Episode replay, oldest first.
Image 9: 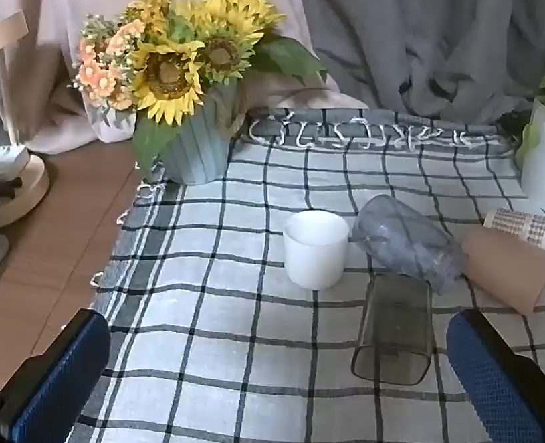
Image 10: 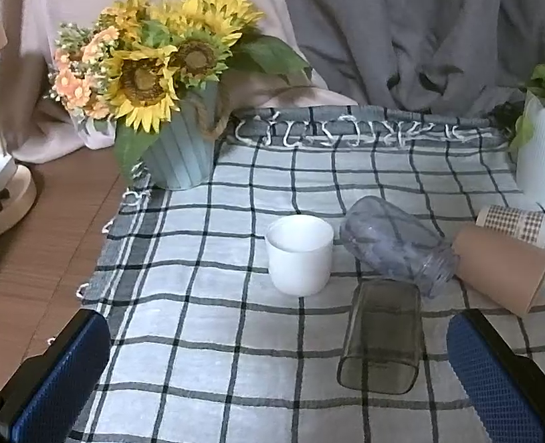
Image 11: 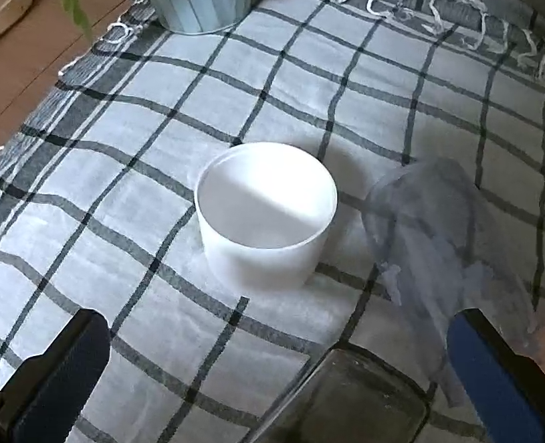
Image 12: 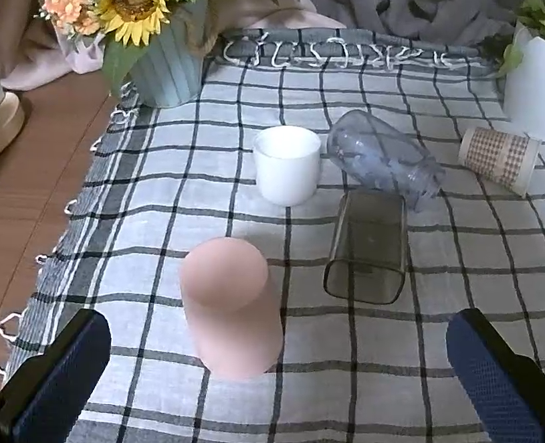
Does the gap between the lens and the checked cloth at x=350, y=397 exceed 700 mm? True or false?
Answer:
False.
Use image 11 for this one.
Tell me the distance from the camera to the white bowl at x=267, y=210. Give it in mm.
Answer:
195
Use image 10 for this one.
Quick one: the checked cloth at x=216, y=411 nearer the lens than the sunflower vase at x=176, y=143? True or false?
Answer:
True.
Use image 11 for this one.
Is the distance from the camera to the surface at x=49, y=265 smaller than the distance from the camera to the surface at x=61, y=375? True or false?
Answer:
False.
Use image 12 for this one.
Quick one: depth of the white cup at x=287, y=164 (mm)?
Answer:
383
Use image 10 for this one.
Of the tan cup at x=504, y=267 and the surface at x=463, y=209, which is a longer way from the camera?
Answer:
surface at x=463, y=209
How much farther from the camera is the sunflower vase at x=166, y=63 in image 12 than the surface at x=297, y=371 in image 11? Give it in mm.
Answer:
280
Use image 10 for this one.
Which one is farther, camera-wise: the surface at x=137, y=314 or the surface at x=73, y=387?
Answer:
surface at x=137, y=314
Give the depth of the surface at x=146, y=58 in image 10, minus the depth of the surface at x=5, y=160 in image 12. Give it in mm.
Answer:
-124
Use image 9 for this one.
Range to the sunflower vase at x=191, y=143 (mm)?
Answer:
538
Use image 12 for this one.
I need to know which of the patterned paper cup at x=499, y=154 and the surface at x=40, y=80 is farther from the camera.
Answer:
surface at x=40, y=80
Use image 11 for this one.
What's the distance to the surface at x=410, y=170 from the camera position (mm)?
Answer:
202
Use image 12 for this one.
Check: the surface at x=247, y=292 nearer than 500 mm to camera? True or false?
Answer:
True.
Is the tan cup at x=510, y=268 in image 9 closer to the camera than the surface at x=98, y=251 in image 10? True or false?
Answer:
True.
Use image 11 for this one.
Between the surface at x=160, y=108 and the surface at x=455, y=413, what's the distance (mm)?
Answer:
297
